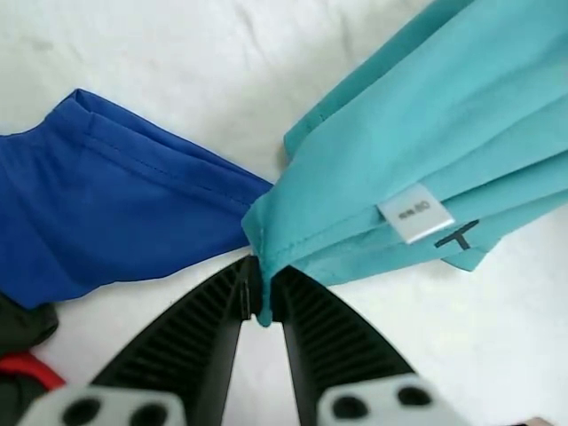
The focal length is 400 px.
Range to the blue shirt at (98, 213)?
18.3 cm
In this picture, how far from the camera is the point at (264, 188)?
17.9 cm
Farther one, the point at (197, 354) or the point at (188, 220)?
The point at (188, 220)
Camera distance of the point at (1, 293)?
18.7 cm
